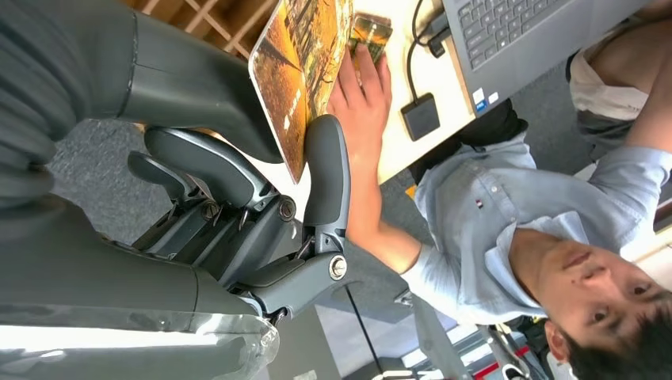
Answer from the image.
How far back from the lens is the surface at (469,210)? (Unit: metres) 0.654 m
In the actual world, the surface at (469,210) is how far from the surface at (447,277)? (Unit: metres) 0.131 m
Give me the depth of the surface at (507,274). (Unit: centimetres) 55.8 cm
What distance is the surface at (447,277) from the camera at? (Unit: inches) 24.1 in
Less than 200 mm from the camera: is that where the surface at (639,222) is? no
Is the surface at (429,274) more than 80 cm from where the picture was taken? no
